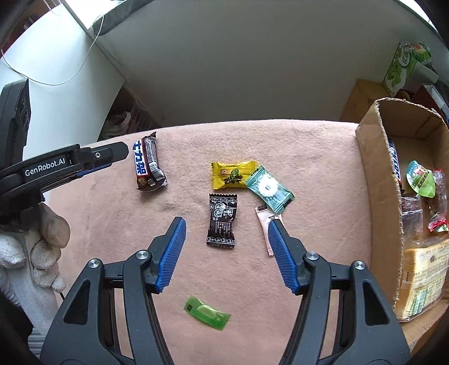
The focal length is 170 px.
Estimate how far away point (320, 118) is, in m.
0.760
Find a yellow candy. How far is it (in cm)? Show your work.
Position in the image: (228, 175)
Endpoints: (212, 175), (252, 173)
Span in pixels = √((252 - 212)² + (175 - 173)²) = 40 px
Physical span ≈ 4.1 cm
Distance from the camera = focal length × physical span / span in pixels = 170 × 4.1 / 40 = 17.4 cm
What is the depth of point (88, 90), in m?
0.402
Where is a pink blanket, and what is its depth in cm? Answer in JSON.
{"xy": [114, 221], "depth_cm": 19.8}
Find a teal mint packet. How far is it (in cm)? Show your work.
Position in the image: (276, 196)
Endpoints: (261, 198), (277, 181)
Span in pixels = √((277 - 261)² + (198 - 181)²) = 23 px
Physical span ≈ 2.3 cm
Distance from the camera = focal length × physical span / span in pixels = 170 × 2.3 / 23 = 17.0 cm
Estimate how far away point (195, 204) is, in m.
0.180
